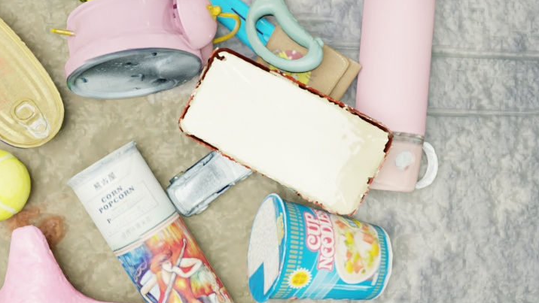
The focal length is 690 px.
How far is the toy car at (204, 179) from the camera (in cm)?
64.2
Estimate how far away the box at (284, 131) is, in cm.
58.6
